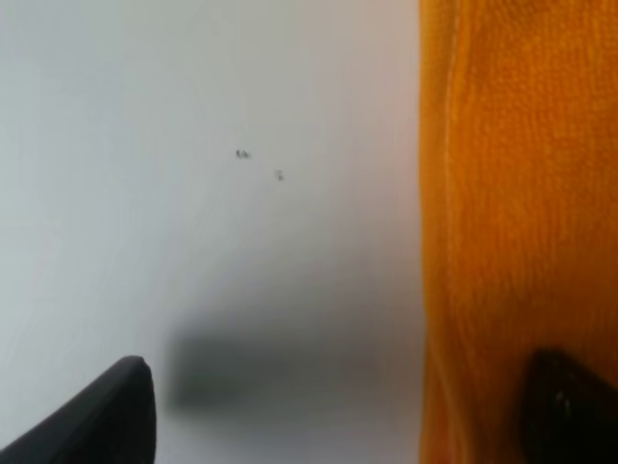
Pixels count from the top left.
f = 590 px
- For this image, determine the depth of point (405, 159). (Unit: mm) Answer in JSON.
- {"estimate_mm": 120}
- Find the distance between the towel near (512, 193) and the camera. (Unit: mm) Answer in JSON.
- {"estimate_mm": 110}
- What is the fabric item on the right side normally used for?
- Wiping or drying things
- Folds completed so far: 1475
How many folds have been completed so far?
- 1475 folds
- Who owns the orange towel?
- I can't tell from the photo who owns it.
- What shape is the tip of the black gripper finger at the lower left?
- Rounded
